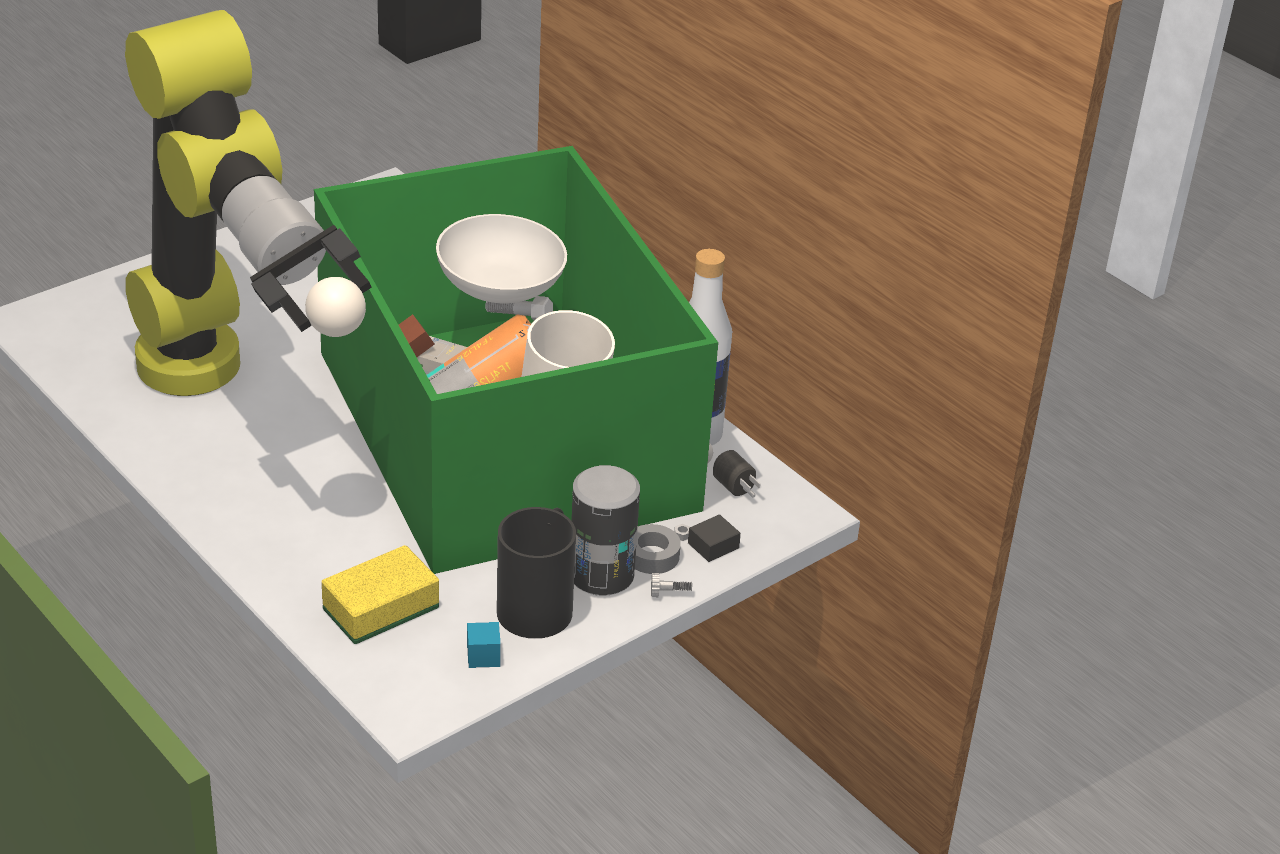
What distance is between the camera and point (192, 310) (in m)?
2.38

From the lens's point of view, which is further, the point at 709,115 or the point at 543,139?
the point at 543,139

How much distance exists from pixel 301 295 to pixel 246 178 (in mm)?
457

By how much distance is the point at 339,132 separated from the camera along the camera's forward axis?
4279 mm

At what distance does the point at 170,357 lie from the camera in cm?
242.9

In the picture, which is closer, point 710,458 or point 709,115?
point 710,458

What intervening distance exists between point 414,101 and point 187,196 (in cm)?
224.4

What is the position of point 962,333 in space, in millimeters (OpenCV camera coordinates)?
(360, -104, 2453)

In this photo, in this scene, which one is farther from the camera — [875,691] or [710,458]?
[875,691]

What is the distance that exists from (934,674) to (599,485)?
2.438ft

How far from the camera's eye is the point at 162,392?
243.0cm

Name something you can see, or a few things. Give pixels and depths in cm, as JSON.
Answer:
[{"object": "charger", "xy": [735, 473], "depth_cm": 232.3}]

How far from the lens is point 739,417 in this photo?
9.374 ft

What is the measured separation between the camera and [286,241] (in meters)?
2.11

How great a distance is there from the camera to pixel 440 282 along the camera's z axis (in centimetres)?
250.3

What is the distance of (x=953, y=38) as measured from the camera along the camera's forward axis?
229.6 centimetres

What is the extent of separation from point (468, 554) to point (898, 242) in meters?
0.63

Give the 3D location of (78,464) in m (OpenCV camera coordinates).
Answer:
(-0.879, 0.059, 3.440)
